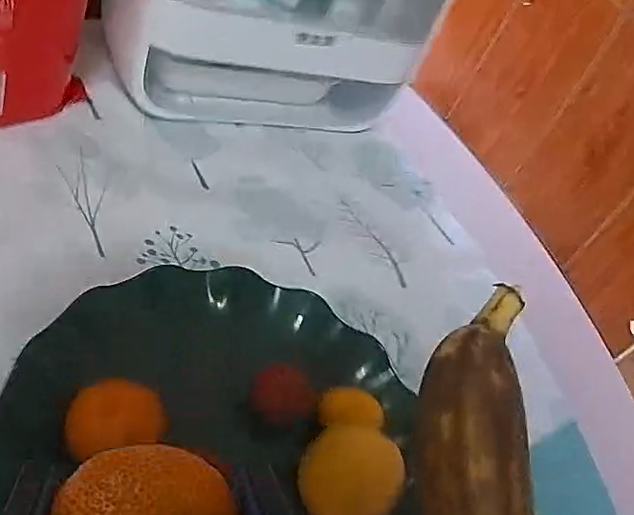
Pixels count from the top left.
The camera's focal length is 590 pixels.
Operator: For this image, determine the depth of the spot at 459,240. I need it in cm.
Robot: It's about 51.1 centimeters away.
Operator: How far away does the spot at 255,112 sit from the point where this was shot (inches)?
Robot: Around 19.2 inches.
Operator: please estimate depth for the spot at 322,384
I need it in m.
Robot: Depth: 0.335 meters.
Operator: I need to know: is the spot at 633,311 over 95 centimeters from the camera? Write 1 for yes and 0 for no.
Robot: 1
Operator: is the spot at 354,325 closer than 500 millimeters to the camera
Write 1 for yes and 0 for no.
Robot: 1
